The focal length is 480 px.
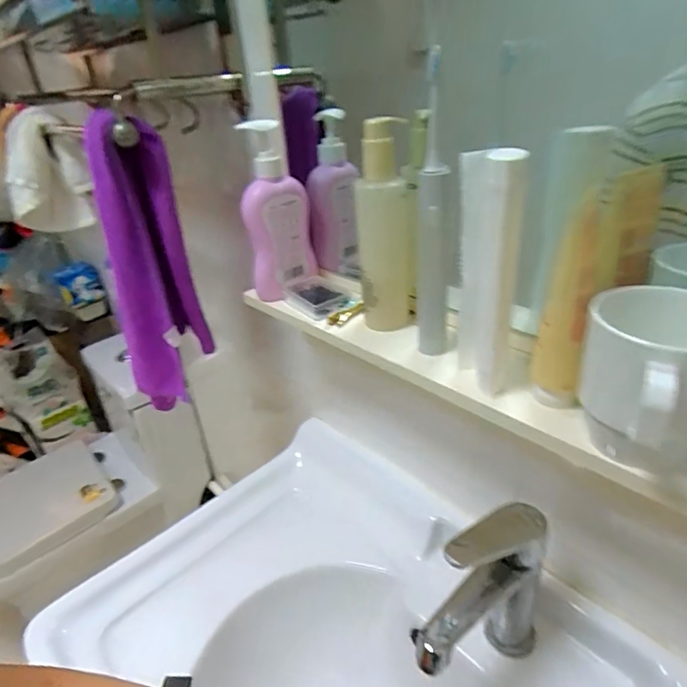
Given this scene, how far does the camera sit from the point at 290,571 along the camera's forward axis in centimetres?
66.2

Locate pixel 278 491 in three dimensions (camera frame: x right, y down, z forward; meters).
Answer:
(-0.101, 0.231, 0.751)

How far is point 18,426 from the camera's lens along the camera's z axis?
6.322 feet

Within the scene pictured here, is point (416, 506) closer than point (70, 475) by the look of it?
Yes

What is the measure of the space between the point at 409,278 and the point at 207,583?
19.45 inches

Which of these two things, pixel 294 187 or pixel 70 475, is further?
pixel 70 475

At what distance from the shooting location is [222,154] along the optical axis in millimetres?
879

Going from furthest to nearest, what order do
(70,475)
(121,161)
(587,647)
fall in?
(70,475), (121,161), (587,647)

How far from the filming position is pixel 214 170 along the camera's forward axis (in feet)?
3.005

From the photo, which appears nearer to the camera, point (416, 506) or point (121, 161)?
point (121, 161)

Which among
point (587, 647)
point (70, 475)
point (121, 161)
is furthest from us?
point (70, 475)

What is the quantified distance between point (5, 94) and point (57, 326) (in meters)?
0.896

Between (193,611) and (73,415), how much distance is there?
5.222 ft

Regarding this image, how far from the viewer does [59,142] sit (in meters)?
0.801

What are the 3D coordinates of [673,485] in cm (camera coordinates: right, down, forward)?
(20.4, 8.8, 29.7)

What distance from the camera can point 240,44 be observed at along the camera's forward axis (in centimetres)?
61.3

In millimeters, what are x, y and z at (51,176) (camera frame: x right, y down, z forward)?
(-518, -296, 851)

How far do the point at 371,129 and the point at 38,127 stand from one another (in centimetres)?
65.6

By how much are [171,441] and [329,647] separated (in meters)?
1.108

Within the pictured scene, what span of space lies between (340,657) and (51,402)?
1781mm

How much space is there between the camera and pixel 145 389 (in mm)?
728

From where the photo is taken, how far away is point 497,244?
1.197 feet

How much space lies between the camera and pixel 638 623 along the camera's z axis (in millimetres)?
488
